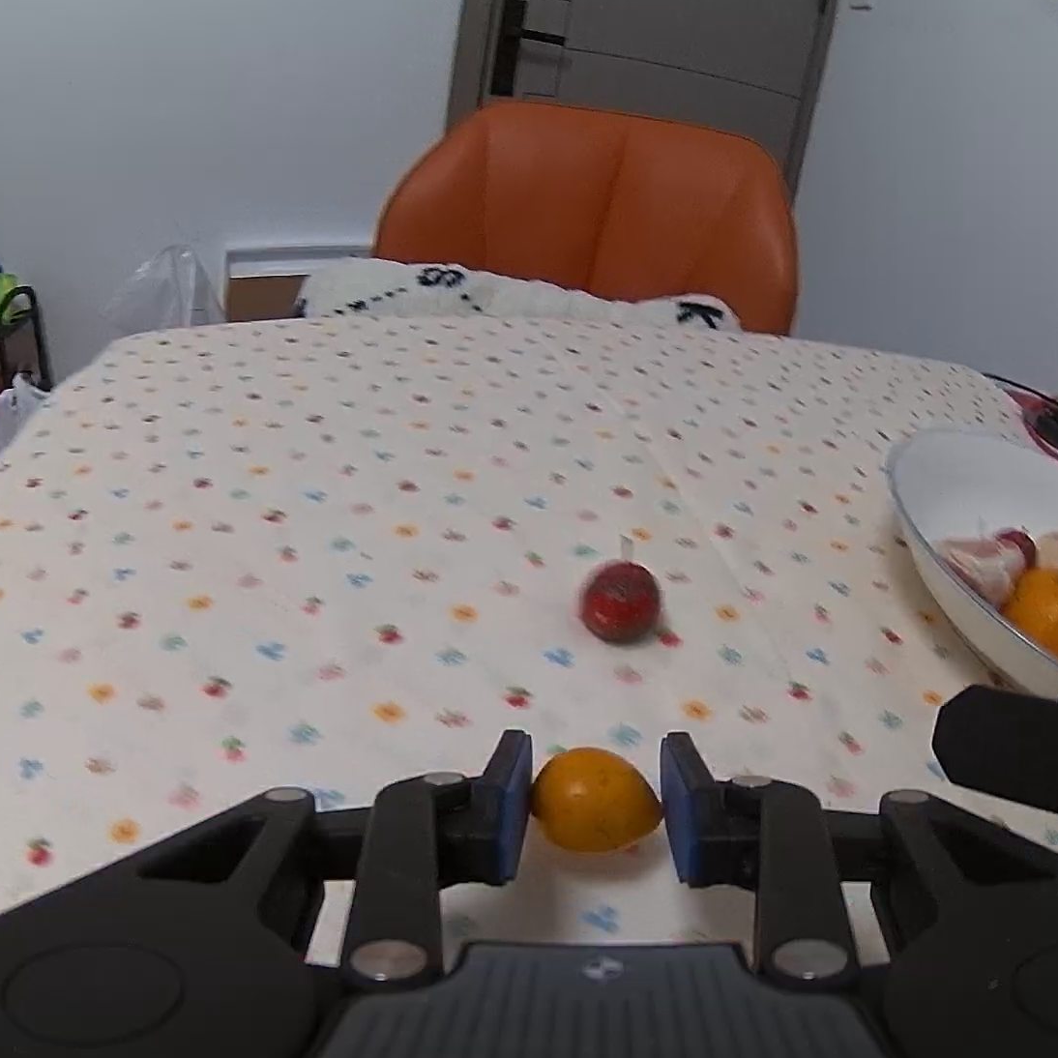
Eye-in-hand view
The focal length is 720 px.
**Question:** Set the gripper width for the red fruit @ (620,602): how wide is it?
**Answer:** About 2.5cm.

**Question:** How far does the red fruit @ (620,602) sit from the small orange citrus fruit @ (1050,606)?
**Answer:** About 15.4cm.

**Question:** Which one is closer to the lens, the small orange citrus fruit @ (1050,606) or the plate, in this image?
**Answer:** The small orange citrus fruit.

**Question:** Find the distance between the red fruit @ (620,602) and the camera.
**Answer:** About 22.3cm.

